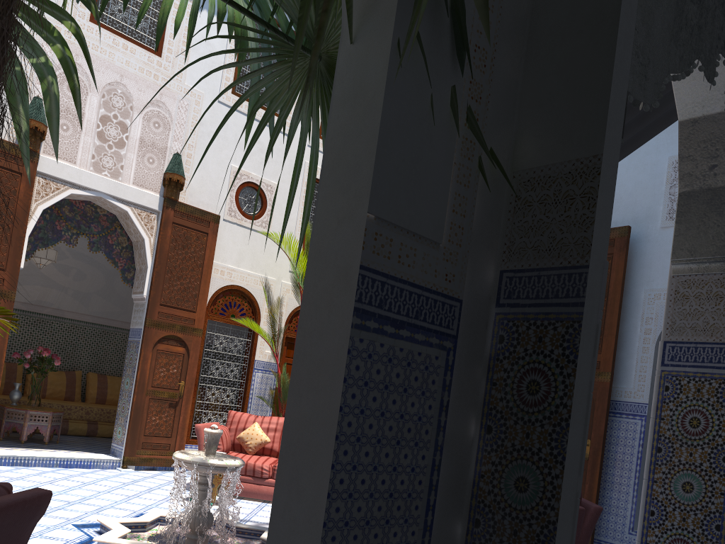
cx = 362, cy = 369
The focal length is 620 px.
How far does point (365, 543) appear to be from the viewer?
131cm

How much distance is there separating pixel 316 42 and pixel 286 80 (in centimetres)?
106

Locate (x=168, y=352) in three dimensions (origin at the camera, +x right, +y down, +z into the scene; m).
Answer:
(-1.82, -0.17, 5.82)

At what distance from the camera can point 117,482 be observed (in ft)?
16.2

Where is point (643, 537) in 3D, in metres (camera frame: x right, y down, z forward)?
(1.03, 0.62, 2.27)

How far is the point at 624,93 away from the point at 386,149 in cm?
57

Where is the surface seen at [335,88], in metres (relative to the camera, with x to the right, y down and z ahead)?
(-0.05, -0.53, 1.17)

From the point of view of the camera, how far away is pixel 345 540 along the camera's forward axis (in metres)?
1.27

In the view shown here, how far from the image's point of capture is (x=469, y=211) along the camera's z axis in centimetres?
148

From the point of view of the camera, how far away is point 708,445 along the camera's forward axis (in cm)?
216

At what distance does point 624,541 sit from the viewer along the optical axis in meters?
4.56

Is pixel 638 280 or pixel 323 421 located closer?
pixel 323 421

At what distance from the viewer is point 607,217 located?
1.36 meters

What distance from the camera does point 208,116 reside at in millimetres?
6019

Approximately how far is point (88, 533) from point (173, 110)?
4.05 m

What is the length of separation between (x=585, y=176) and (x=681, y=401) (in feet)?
3.83

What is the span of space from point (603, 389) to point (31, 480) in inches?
170

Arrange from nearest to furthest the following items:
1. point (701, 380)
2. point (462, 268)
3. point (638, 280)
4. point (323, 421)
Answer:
point (323, 421) < point (462, 268) < point (701, 380) < point (638, 280)

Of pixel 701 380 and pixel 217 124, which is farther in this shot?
pixel 217 124

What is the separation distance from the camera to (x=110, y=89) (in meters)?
5.37

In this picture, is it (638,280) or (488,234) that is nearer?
(488,234)

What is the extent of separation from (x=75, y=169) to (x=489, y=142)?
15.4 feet

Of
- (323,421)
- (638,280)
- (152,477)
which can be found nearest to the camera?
(323,421)
